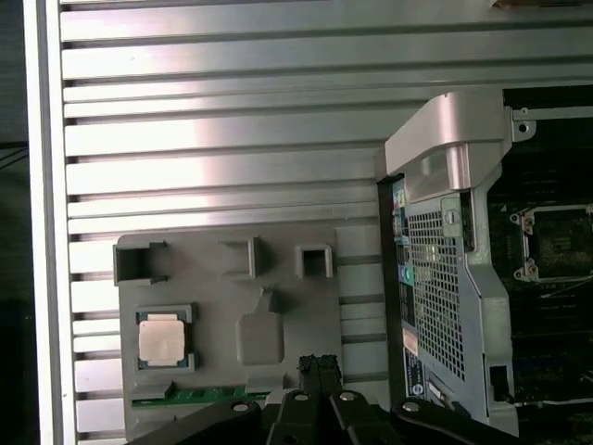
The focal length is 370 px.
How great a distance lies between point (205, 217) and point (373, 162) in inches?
7.15

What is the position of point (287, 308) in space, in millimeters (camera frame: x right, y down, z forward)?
(-7, 82, 367)

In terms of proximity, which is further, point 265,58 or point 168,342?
point 265,58

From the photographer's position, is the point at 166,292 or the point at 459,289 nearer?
the point at 459,289

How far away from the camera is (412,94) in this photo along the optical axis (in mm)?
383

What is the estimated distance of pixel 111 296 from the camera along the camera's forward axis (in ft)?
1.215

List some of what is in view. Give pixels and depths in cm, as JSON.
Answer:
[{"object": "socket", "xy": [556, 243], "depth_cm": 35.8}, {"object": "cpu", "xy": [159, 340], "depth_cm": 34.8}, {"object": "memory stick", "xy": [190, 396], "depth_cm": 34.5}]

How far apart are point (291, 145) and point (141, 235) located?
17.8 centimetres

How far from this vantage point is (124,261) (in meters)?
0.338

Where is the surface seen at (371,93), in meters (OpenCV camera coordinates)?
(0.080, -0.139, 0.382)

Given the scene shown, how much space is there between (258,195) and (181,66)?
157mm

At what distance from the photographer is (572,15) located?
1.283 ft

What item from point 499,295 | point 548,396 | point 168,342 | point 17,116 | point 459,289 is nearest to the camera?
point 499,295

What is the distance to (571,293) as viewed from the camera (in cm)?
35.7

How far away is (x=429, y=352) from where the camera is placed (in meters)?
0.291

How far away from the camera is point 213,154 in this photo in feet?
1.237

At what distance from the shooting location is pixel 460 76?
0.385 meters

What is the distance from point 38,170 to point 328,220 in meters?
0.301
